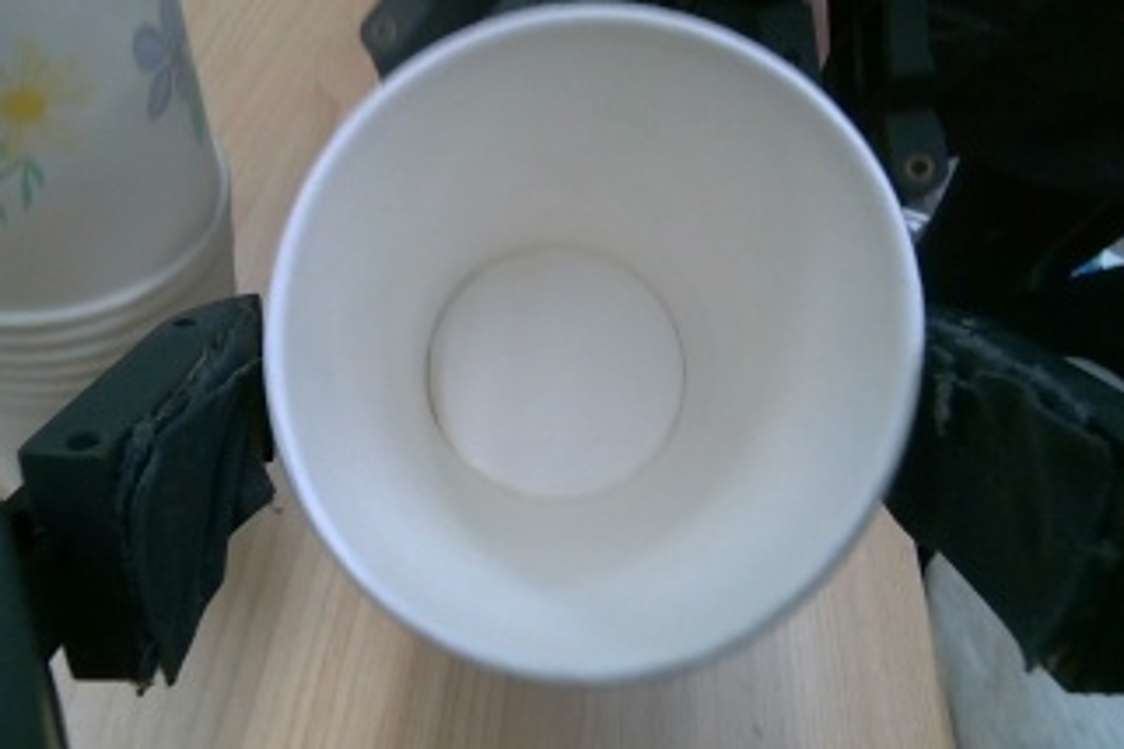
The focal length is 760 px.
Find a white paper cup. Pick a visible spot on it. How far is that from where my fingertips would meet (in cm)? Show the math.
Where the fingertips would meet: pixel (558, 342), depth ~ 11.2 cm
White paper cup: pixel (597, 341), depth ~ 11.4 cm
Forward = object depth - fingertip depth = 11.4 - 11.2 = 0.2 cm
Right of the fingertips ~ 0.6 cm
Down from the fingertips ~ 0.0 cm
Straight-line distance = sqrt(forward**2 + right**2 + down**2) = sqrt(0.2**2 + 0.6**2 + 0.0**2) = 0.6 cm
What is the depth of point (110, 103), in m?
0.120
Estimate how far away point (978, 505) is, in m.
0.077
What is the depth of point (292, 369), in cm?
8.0
